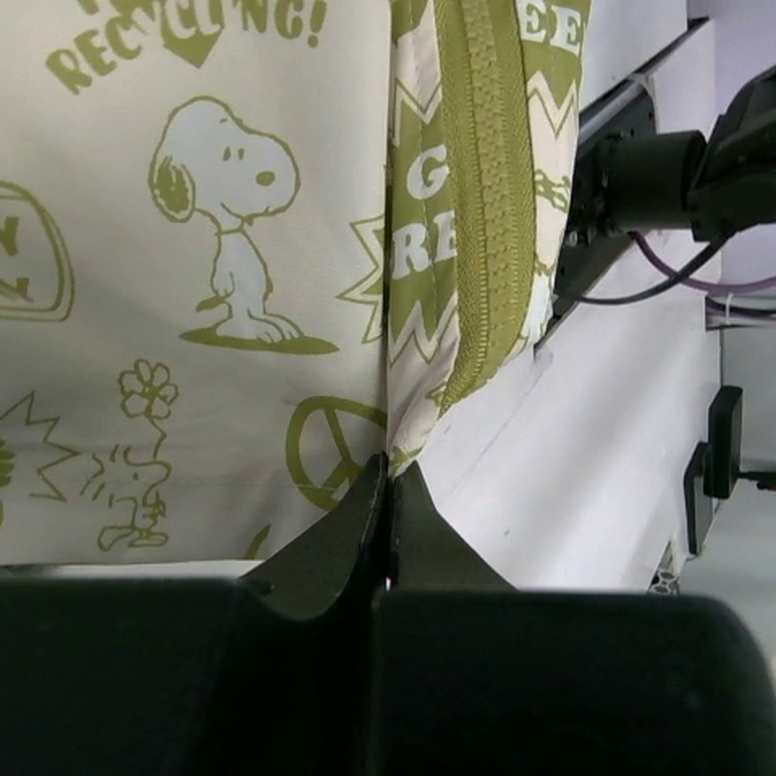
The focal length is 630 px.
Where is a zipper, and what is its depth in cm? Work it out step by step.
Position in the image: (477, 31)
Edges: (455, 205), (535, 204)
Size in the image = √((535 - 455)² + (205 - 204)²) = 80 px
Actual size ≈ 1.7 cm
Distance from the camera = focal length · actual size / size in the image = 630 · 1.7 / 80 = 13.4 cm
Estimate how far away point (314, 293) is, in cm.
15.3
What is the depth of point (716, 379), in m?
0.852
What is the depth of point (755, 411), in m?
0.945
